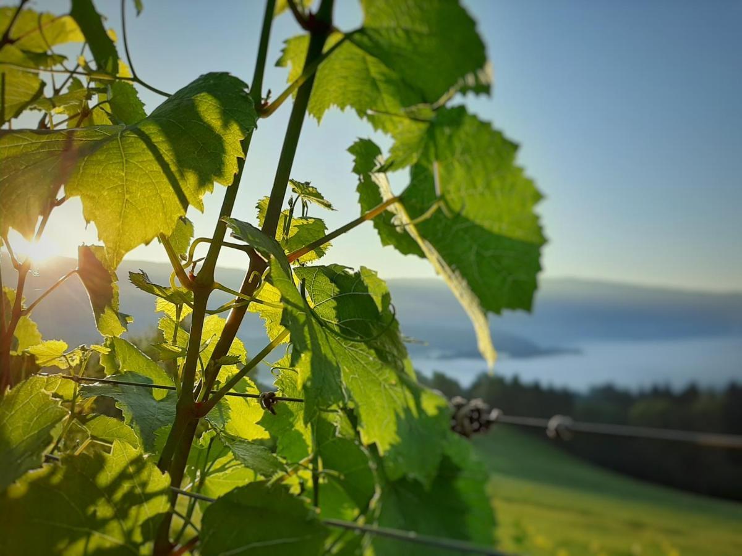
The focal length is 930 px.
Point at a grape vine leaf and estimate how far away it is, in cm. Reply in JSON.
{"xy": [467, 214], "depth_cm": 58.4}
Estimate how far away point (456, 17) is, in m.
0.546
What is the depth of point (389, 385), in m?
0.608
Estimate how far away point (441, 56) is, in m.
0.561
